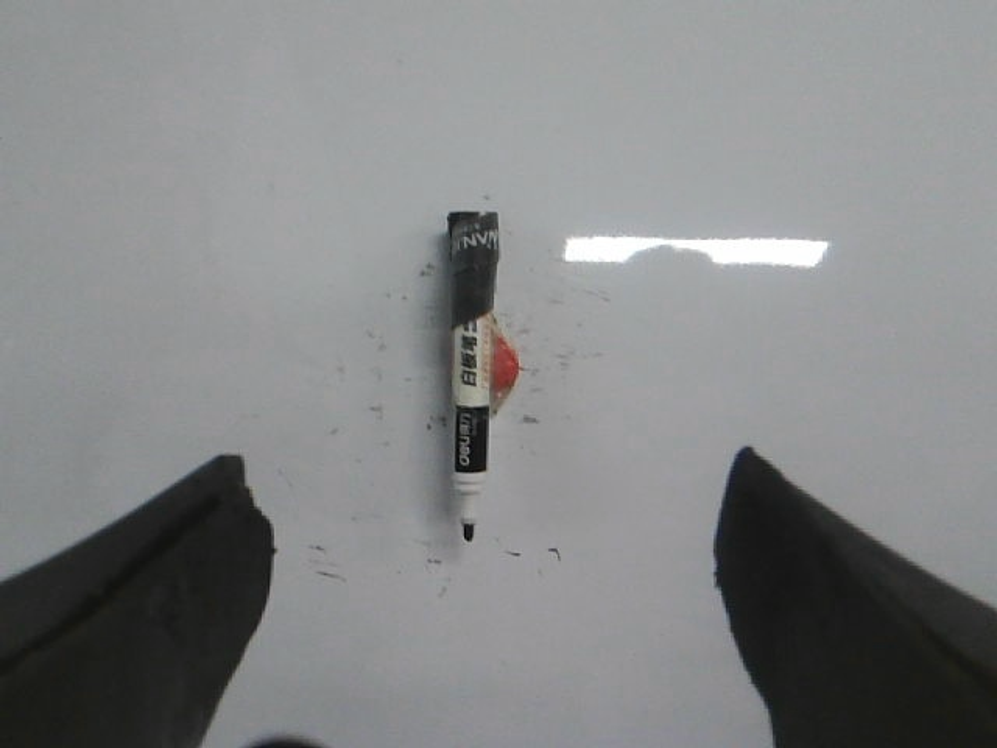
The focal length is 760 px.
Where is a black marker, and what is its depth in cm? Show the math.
Pixel: (472, 229)
Edges: (472, 212), (472, 536)
Apparent span = 536 - 212 = 324 px
True span ≈ 13.5 cm
Depth = focal length · true span / apparent span = 760 · 13.5 / 324 = 31.7 cm
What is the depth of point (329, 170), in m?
0.339
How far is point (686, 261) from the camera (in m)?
0.339
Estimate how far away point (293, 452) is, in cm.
34.5
